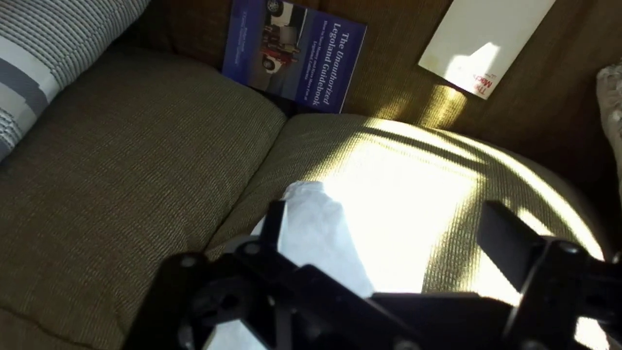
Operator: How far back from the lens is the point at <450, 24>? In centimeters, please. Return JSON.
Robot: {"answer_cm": 54}
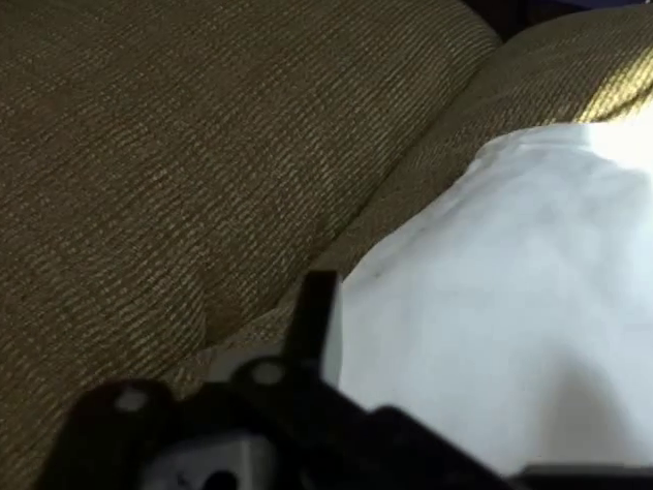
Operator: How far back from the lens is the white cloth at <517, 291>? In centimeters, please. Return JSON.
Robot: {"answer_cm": 23}
